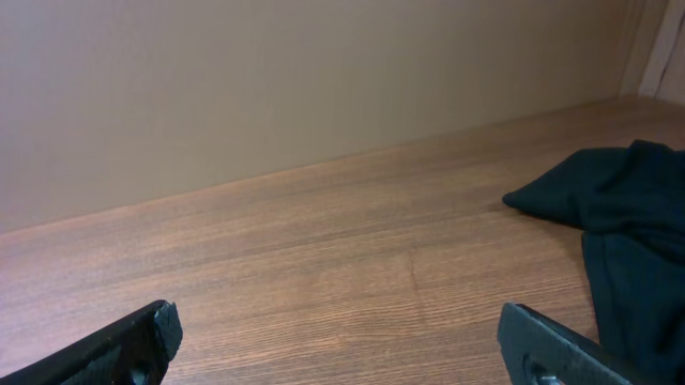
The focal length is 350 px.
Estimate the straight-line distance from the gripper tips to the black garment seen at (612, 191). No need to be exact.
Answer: Roughly 39 centimetres
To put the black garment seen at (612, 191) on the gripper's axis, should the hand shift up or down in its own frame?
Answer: Down
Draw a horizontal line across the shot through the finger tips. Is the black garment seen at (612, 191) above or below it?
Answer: Above
